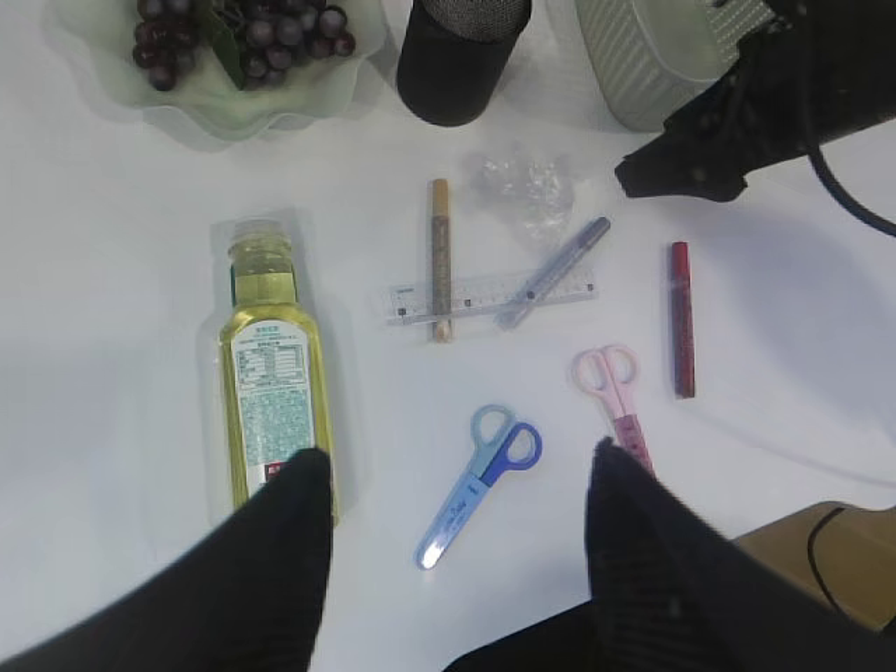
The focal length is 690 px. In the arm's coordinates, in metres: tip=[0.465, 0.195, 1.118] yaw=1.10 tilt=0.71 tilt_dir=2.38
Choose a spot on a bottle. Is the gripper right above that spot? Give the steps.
Bottle: pixel (273, 363)
Going straight down, the gripper lands at: (325, 519)
Gap right in the picture ~ -0.040 m
Gap up in the picture ~ 0.087 m
Picture right, in the arm's axes = (cos(yaw), sin(yaw)) = (cos(1.10), sin(1.10)) = (0.454, 0.891)
Picture up, in the arm's axes = (-sin(yaw), cos(yaw)) = (-0.891, 0.454)
Move = gap right * picture right + gap up * picture up = -0.040 * (0.454, 0.891) + 0.087 * (-0.891, 0.454) = (-0.096, 0.004) m
New position = tip + move = (0.465, 0.195) + (-0.096, 0.004) = (0.369, 0.199) m
Length of the move = sqrt((-0.096)**2 + 0.004**2) = 0.096 m
Lined up (within 0.02 m)? 0.096 >= 0.02, so no
